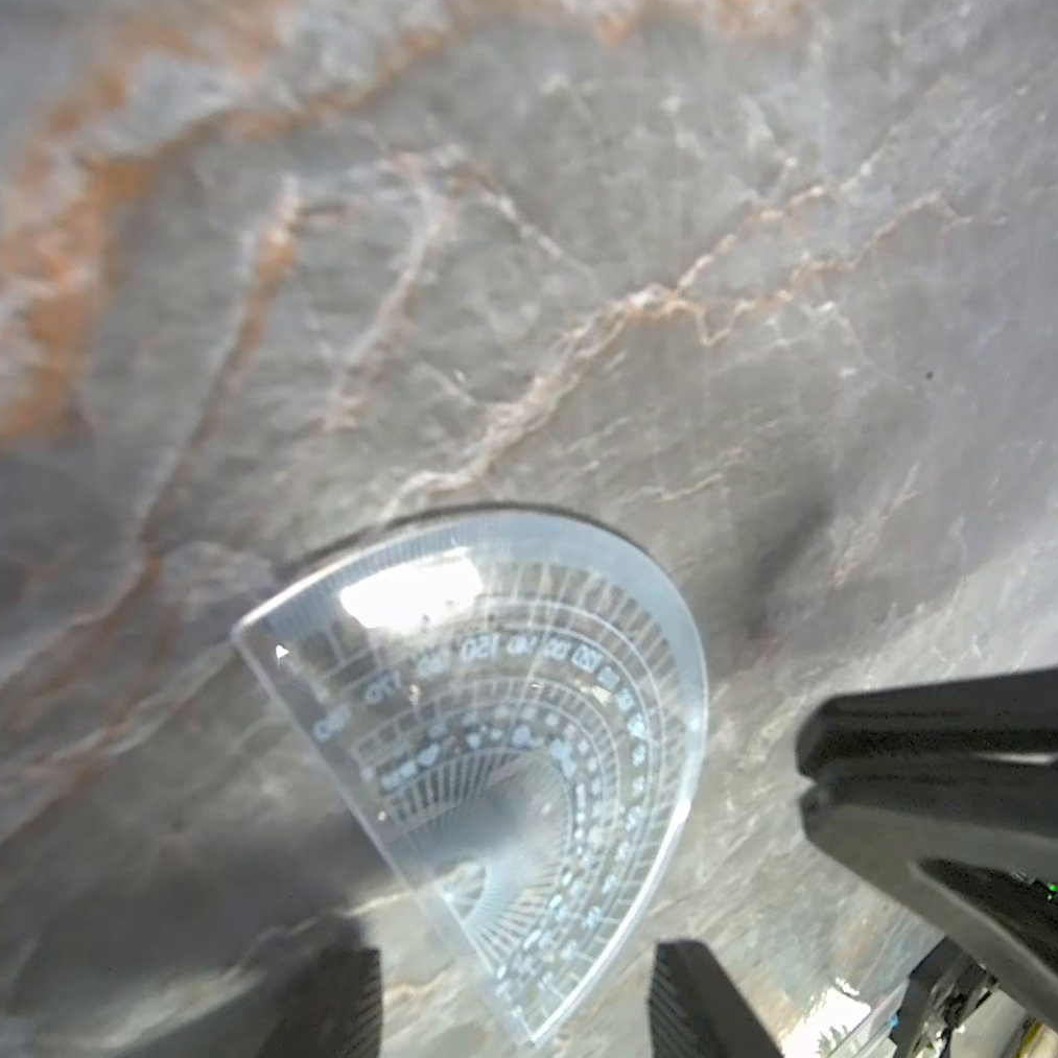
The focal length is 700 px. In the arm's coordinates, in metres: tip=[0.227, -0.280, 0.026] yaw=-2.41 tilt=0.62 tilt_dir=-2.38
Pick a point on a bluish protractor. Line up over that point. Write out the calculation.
Bluish protractor: at (500, 746)
Going straight down, the gripper lands at: (456, 919)
Error right in the picture ≈ 0.009 m
Error up in the picture ≈ 0.026 m
Picture right, in the arm's axes = (cos(yaw), sin(yaw)) = (cos(-2.41), sin(-2.41)) = (-0.744, -0.668)
Picture up, in the arm's axes = (-sin(yaw), cos(yaw)) = (0.668, -0.744)
Move = error right · picture right + error up · picture up = 0.009 · (-0.744, -0.668) + 0.026 · (0.668, -0.744) = (0.011, -0.025) m
Target = tip + move = (0.227, -0.280) + (0.011, -0.025) = (0.238, -0.305) m
Length of the move = √(0.011² + (-0.025)²) = 0.027 m
Lined up before the move (within 0.02 m)? 0.027 ≥ 0.02, so no
